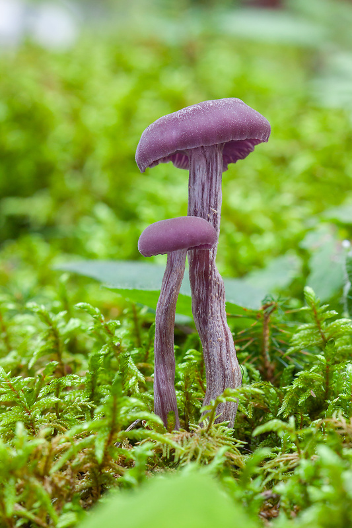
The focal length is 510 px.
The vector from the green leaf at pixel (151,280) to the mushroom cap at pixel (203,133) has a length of 60 mm.
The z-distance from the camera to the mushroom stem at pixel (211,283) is 123 mm.
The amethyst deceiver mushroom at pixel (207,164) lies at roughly 124 mm from the camera.
